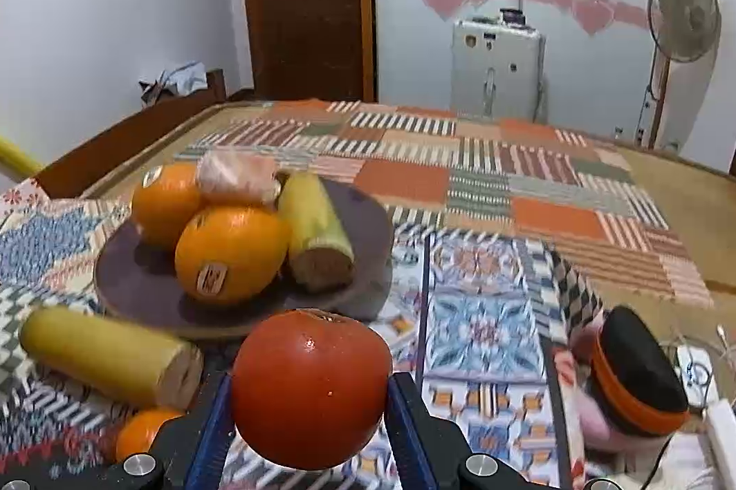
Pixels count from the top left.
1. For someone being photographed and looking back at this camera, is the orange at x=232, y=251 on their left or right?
Right.
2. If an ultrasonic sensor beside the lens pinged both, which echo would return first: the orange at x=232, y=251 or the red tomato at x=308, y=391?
The red tomato.
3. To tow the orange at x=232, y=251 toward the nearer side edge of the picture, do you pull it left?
Yes.
